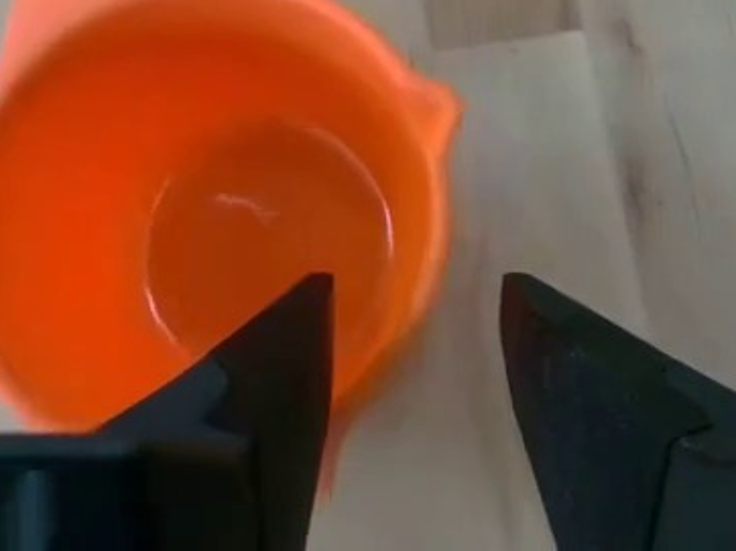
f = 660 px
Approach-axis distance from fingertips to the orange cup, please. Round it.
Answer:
6 centimeters
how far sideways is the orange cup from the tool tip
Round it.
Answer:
Left by 5 centimeters
